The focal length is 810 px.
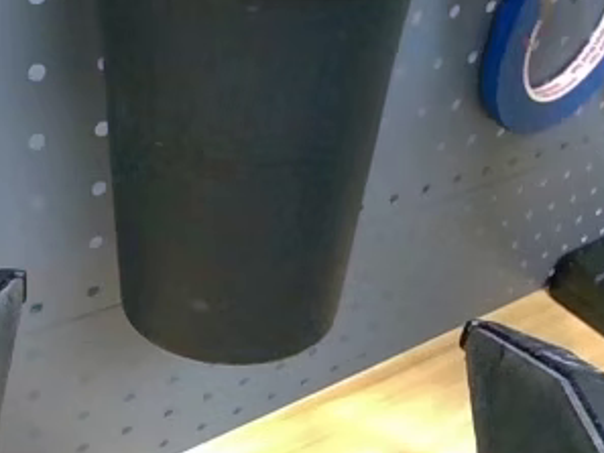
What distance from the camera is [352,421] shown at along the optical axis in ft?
1.49

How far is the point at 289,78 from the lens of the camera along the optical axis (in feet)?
0.55

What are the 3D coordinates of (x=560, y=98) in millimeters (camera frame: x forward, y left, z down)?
(448, -135, -67)

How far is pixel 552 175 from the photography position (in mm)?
501

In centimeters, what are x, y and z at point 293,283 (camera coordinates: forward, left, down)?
(19.5, 0.3, 1.4)

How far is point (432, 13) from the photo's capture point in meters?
0.35

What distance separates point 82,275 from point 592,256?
0.40 m

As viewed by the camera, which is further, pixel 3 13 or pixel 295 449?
pixel 295 449

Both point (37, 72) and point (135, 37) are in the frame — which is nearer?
point (135, 37)

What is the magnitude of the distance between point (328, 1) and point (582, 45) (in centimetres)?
31.4

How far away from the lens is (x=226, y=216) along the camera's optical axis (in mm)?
179

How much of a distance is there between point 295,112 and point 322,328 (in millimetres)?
68

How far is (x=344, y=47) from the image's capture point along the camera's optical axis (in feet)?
0.56

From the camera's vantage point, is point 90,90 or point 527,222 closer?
point 90,90

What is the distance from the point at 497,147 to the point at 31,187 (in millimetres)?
267

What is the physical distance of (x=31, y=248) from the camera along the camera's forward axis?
270mm

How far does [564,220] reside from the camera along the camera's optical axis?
544 millimetres

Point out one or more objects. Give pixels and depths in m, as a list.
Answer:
- blue tape roll [564,19]: 0.411 m
